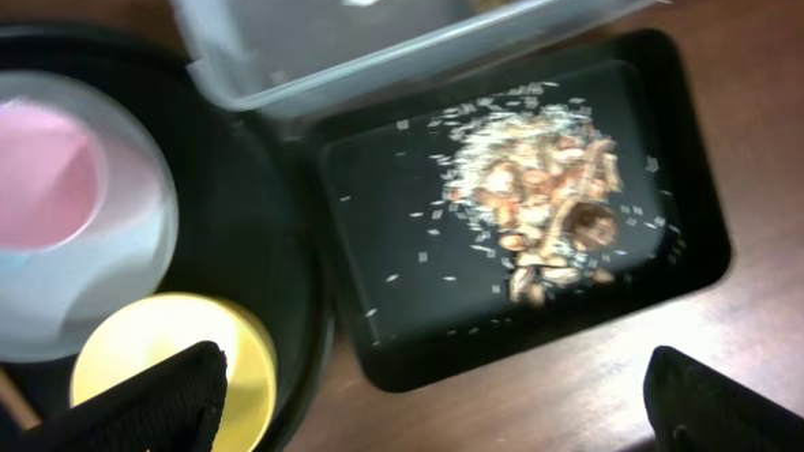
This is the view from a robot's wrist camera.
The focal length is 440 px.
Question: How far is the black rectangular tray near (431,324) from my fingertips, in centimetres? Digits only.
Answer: 24.1

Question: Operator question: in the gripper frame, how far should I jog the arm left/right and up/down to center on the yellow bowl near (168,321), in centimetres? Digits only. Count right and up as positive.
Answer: (-16.5, -10.7)

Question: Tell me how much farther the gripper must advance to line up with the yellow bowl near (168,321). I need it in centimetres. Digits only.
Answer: 14.5

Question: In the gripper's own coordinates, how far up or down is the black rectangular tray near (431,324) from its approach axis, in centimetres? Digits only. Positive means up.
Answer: -14.6

